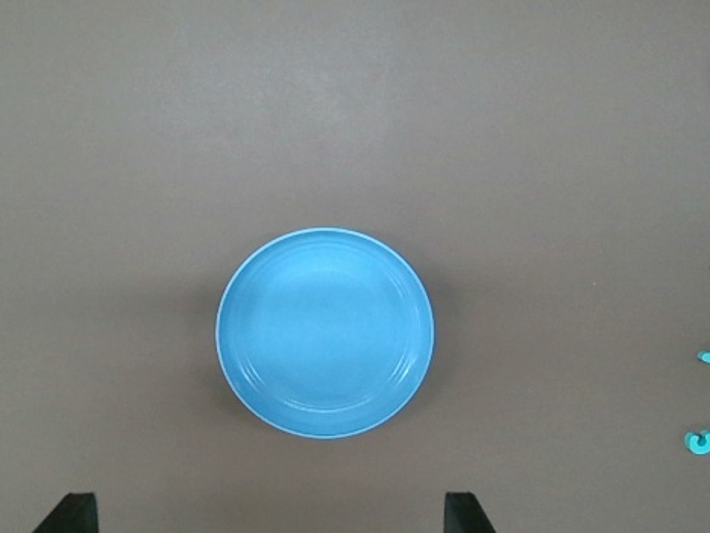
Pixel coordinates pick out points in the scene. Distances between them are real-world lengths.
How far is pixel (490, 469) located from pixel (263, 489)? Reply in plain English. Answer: About 8.9 in apart.
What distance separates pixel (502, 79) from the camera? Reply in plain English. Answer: Close to 21.1 in.
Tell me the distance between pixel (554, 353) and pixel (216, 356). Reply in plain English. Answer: Best guess: 12.7 in.
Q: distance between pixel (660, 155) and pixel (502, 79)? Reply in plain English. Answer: They're about 6.4 in apart.
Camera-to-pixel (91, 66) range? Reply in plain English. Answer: It's roughly 19.8 in from the lens.
